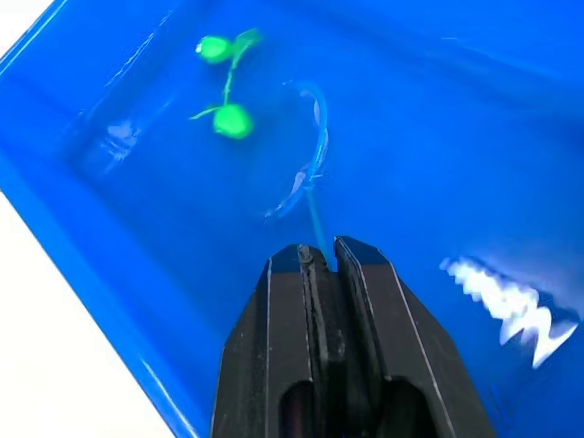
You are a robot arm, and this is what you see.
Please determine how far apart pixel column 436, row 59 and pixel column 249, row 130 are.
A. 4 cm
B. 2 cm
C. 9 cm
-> C
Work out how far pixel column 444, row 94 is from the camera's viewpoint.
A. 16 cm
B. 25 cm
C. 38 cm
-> A
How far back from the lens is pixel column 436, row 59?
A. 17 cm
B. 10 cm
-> A
